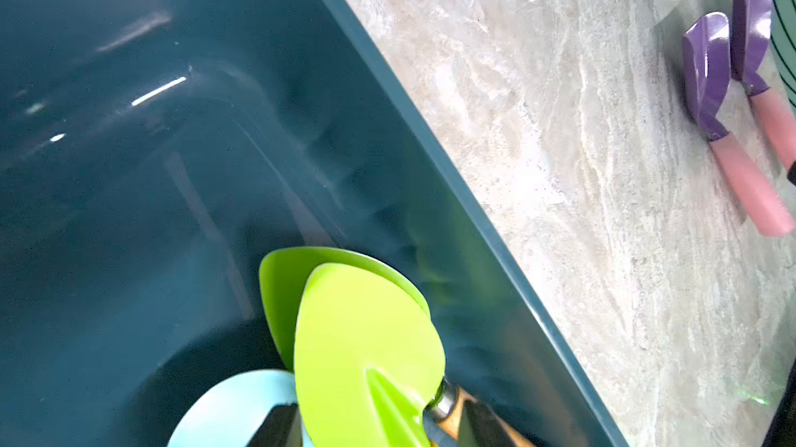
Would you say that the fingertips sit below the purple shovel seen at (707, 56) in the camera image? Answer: yes
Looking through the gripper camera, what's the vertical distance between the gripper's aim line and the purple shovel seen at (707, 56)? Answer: up 5.6 cm
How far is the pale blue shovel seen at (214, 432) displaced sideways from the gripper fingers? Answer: left 6.4 cm
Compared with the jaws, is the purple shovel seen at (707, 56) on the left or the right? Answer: right
